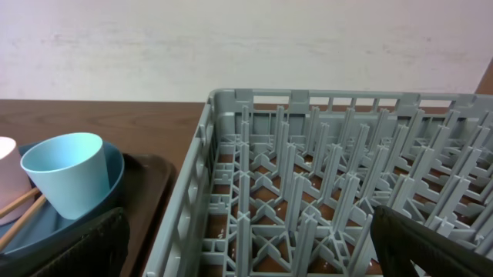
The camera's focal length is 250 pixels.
### If the arm reached for the image centre instead of the light blue cup seen at (65, 181), which way would it be off from the light blue cup seen at (65, 181), right or left?
Right.

### After flipping this image so top swaps with bottom, is the blue plate seen at (47, 225) on the right or left?
Left.

